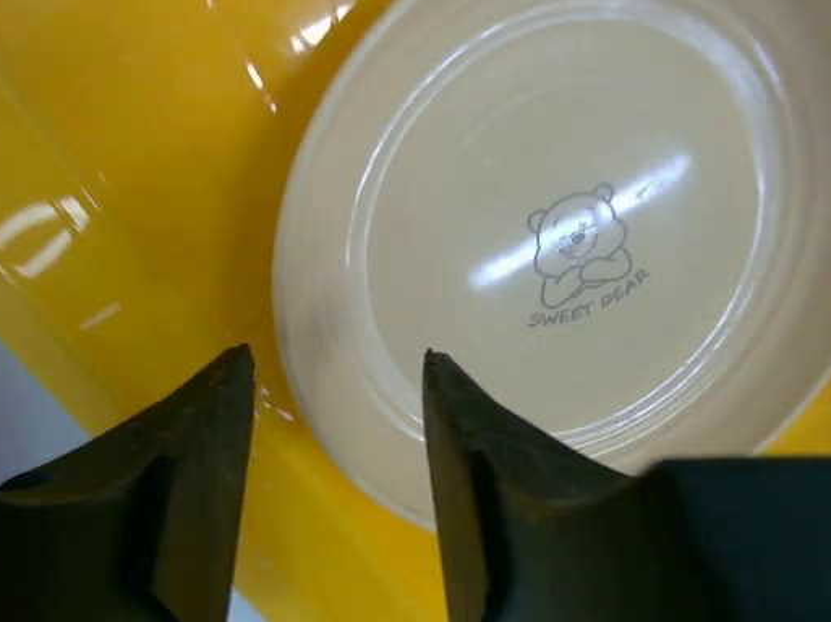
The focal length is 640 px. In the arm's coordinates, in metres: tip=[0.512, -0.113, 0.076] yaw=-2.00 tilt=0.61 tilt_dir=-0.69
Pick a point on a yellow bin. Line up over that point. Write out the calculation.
Yellow bin: pixel (89, 75)
Spot straight below the gripper: (322, 311)
Offset right in the image: about -0.059 m
Offset up in the image: about 0.067 m
Image right, in the arm's axes = (cos(yaw), sin(yaw)) = (cos(-2.00), sin(-2.00)) = (-0.416, -0.909)
Image up, in the arm's axes = (-sin(yaw), cos(yaw)) = (0.909, -0.416)
Move = offset right * image right + offset up * image up = -0.059 * (-0.416, -0.909) + 0.067 * (0.909, -0.416) = (0.085, 0.026) m
New position = tip + move = (0.512, -0.113) + (0.085, 0.026) = (0.597, -0.087) m
Distance to move = sqrt(0.085^2 + 0.026^2) = 0.089 m
Lined up before the move (within 0.02 m)? 0.089 >= 0.02, so no
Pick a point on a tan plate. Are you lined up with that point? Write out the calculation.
Tan plate: pixel (588, 172)
Spot straight below the gripper: (322, 311)
Offset right in the image: about 0.082 m
Offset up in the image: about 0.039 m
Image right, in the arm's axes = (cos(yaw), sin(yaw)) = (cos(-2.00), sin(-2.00)) = (-0.416, -0.909)
Image up, in the arm's axes = (-sin(yaw), cos(yaw)) = (0.909, -0.416)
Move = offset right * image right + offset up * image up = 0.082 * (-0.416, -0.909) + 0.039 * (0.909, -0.416) = (0.001, -0.091) m
New position = tip + move = (0.512, -0.113) + (0.001, -0.091) = (0.513, -0.204) m
Distance to move = sqrt(0.001^2 + (-0.091)^2) = 0.091 m
Lined up (within 0.02 m)? 0.091 >= 0.02, so no
